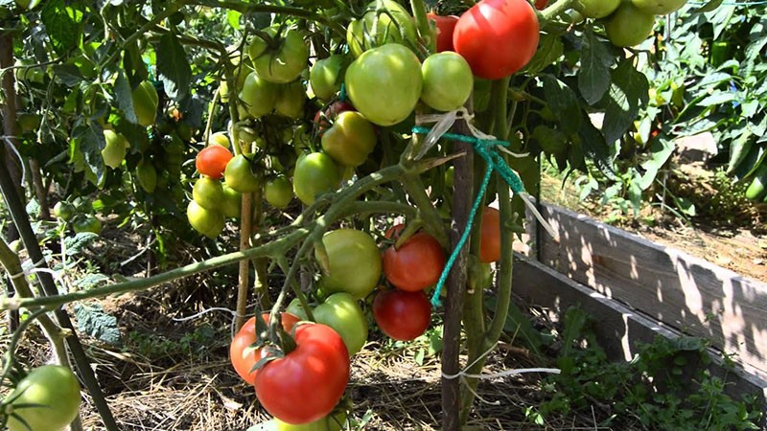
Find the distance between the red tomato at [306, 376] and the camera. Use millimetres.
The distance from the camera to the red tomato at [306, 376] is 745 mm.
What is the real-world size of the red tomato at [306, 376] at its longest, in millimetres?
The longest side of the red tomato at [306, 376] is approximately 84 mm.
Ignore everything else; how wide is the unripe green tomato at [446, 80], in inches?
The unripe green tomato at [446, 80] has a width of 2 in.
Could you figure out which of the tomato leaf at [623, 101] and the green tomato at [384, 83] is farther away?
Comparing the green tomato at [384, 83] and the tomato leaf at [623, 101], the more distant object is the tomato leaf.
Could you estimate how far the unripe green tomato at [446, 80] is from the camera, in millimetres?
In camera coordinates, the unripe green tomato at [446, 80] has a depth of 778 mm.
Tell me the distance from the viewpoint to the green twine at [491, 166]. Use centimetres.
From the viewpoint of this photo, the green twine at [491, 166] is 89 cm away.
